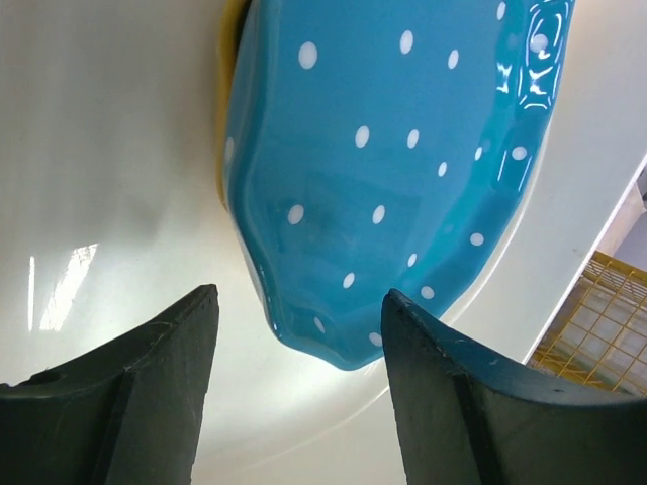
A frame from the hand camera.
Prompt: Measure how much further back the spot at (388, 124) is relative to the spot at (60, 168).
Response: Approximately 2.9 cm.

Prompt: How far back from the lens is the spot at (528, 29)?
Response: Approximately 18.4 cm.

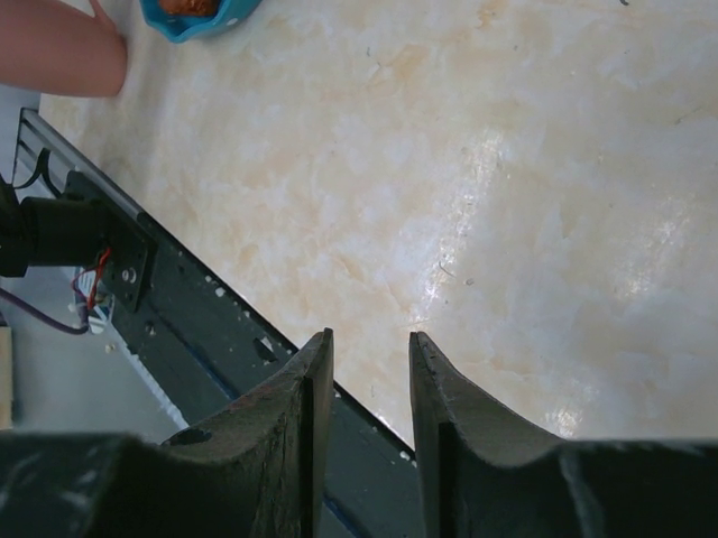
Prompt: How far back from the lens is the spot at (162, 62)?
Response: Approximately 41.7 cm.

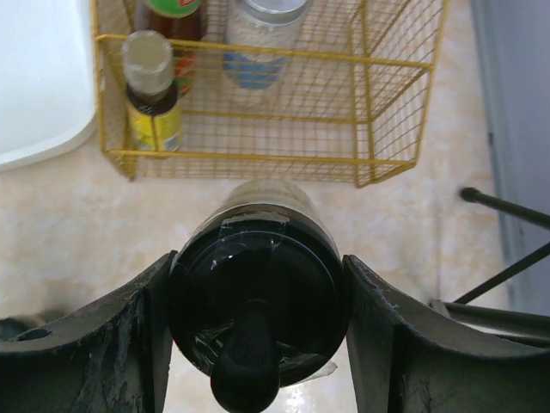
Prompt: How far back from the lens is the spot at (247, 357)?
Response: Approximately 9.0 cm.

